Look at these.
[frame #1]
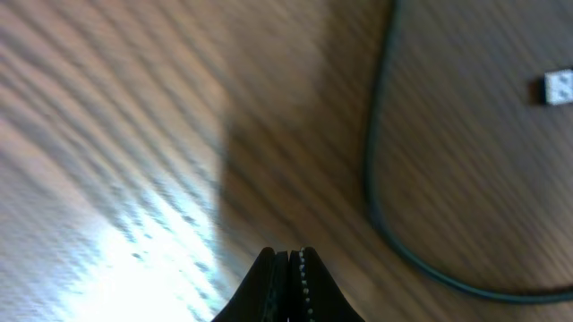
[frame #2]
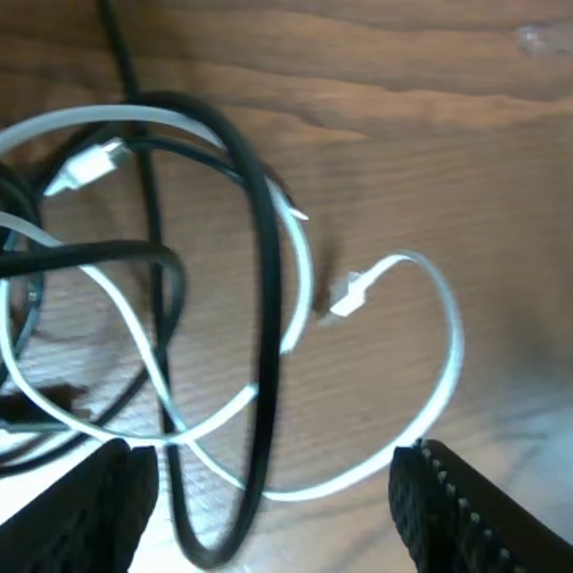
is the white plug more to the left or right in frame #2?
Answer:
Left.
